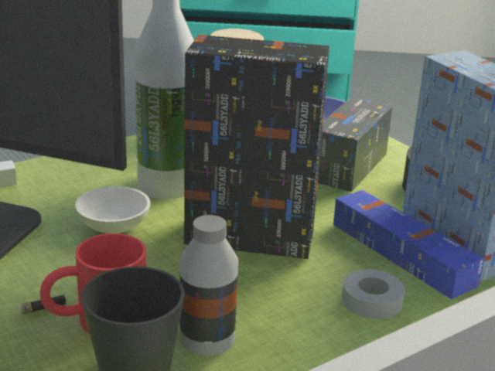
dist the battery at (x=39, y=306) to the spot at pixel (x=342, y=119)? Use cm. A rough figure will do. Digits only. 49
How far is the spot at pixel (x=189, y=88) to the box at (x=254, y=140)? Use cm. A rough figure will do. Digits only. 9
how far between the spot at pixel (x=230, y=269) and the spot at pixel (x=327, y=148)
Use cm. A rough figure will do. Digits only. 37
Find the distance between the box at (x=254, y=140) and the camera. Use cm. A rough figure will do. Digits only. 89
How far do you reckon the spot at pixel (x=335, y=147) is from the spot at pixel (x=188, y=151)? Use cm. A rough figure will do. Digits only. 25
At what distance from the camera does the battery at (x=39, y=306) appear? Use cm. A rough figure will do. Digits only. 84
